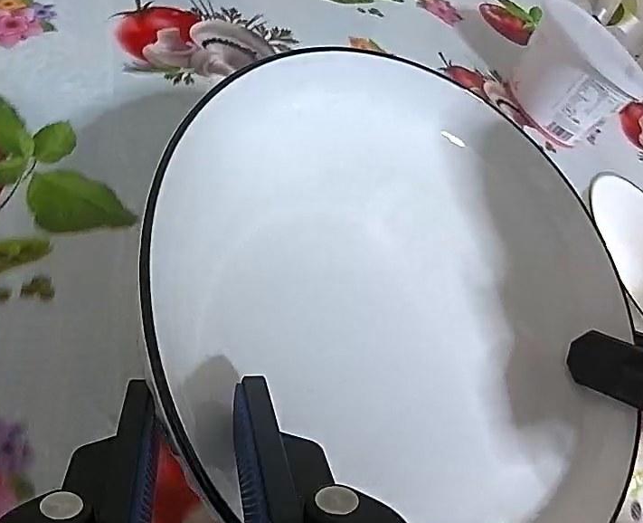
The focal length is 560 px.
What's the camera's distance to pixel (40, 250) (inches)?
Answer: 8.3 inches.
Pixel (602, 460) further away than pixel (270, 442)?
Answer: Yes.
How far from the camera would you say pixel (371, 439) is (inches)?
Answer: 5.9 inches.
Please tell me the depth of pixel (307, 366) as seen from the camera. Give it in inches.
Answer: 5.9 inches.
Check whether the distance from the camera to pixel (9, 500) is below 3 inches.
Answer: No.
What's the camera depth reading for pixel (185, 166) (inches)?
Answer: 5.4 inches.
